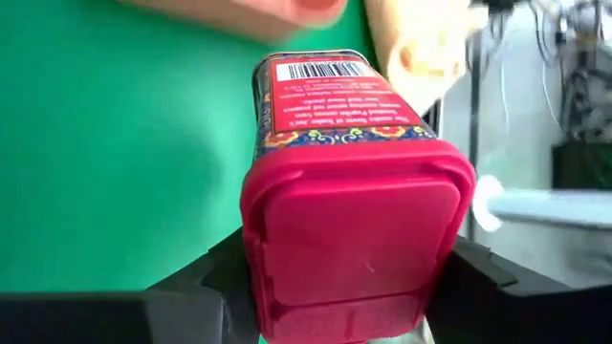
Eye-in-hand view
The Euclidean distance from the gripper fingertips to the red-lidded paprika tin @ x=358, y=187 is 2.2 inches.
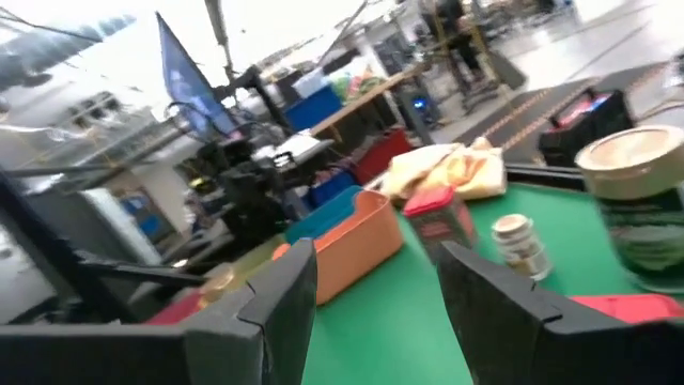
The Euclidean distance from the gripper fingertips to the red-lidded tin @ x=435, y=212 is 12.5 inches.
